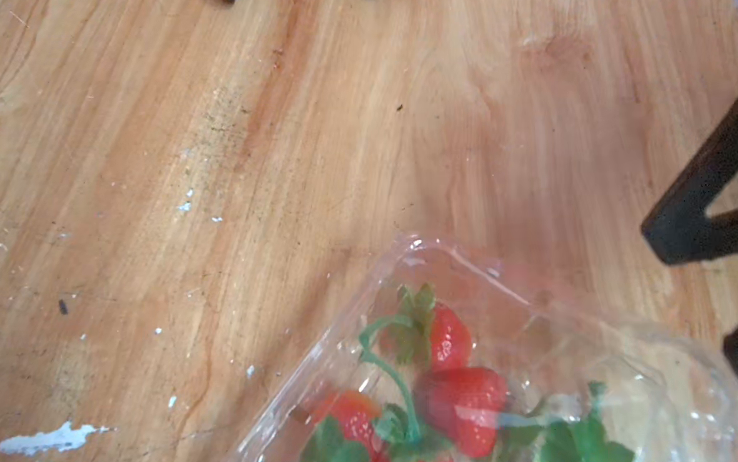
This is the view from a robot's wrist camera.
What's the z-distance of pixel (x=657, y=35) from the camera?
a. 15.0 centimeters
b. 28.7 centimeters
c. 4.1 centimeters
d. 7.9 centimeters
b
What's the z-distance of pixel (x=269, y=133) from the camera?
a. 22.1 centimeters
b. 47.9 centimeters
a
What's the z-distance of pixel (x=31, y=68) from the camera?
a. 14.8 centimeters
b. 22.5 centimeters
b
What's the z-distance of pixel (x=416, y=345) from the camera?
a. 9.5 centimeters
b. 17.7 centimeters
b
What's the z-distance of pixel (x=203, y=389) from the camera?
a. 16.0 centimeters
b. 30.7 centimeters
a
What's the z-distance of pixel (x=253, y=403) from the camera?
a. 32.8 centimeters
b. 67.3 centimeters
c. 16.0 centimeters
c
